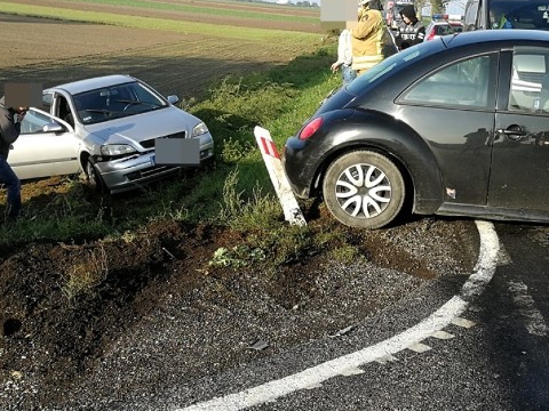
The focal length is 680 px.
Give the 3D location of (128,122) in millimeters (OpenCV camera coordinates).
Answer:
(-2271, -1303, 10896)

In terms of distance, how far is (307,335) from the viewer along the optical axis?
4241 millimetres

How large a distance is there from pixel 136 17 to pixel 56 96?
68.1 metres

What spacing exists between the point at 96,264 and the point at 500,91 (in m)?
3.51

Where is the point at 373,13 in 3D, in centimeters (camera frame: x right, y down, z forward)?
(143, -279, 973)

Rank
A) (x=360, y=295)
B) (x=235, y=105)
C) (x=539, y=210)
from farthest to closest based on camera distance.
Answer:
(x=235, y=105)
(x=539, y=210)
(x=360, y=295)

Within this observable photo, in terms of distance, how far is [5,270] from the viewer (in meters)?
4.75

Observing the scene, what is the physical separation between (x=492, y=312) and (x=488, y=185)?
1516 mm

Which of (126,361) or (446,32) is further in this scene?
(446,32)

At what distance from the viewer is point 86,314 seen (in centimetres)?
435

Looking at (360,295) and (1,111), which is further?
(1,111)

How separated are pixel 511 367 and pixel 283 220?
277 cm

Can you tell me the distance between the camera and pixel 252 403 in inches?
138

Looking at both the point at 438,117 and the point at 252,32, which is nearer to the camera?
the point at 438,117

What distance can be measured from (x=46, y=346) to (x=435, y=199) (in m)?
3.36

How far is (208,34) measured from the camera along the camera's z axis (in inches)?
2247

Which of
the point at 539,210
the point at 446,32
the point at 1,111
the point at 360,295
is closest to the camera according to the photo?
the point at 360,295

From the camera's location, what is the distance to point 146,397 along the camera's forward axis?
142 inches

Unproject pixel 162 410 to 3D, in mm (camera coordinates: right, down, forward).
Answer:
(-550, 1021, 3485)

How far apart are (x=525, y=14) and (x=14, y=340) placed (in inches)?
399

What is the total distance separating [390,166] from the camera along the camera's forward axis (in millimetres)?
5909

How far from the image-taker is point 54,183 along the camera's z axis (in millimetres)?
11468

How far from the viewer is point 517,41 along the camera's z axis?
5.69 metres
